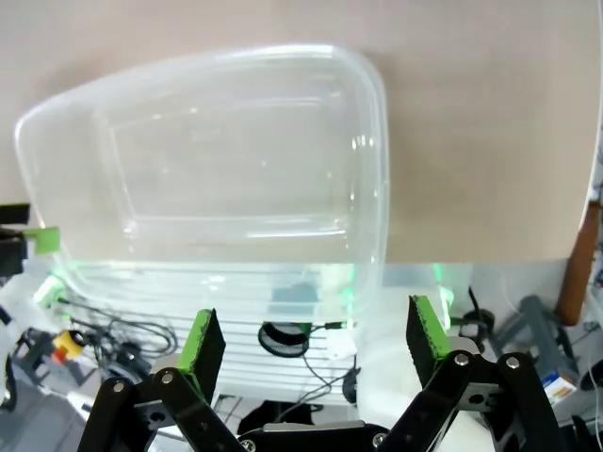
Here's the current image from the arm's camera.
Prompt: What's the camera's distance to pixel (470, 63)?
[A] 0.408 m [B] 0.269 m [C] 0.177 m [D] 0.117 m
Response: B

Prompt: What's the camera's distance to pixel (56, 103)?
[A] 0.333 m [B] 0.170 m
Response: A

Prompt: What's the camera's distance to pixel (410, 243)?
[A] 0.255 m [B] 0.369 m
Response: B

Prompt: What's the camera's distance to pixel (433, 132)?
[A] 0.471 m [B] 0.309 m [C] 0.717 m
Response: B

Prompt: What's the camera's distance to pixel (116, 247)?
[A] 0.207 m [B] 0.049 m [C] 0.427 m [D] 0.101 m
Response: C

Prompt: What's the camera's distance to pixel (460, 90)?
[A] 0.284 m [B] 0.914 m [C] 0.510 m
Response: A

